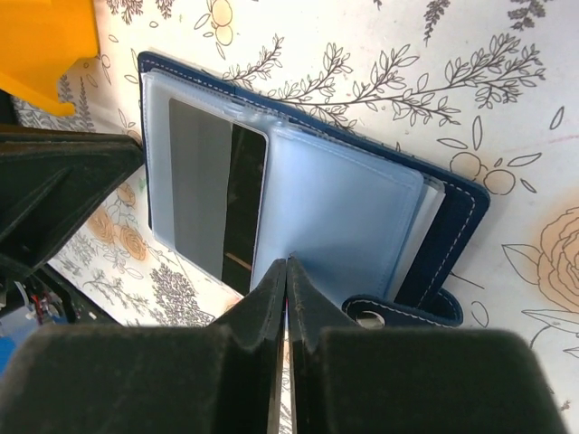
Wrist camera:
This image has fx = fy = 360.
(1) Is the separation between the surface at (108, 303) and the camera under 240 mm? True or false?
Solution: False.
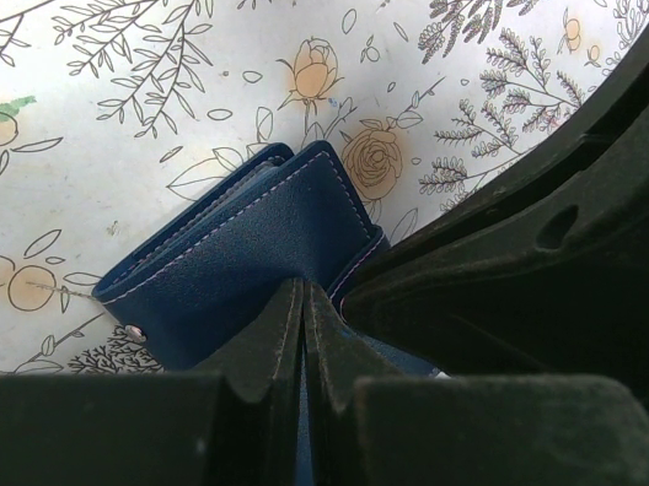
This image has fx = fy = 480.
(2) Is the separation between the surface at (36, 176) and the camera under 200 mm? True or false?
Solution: True.
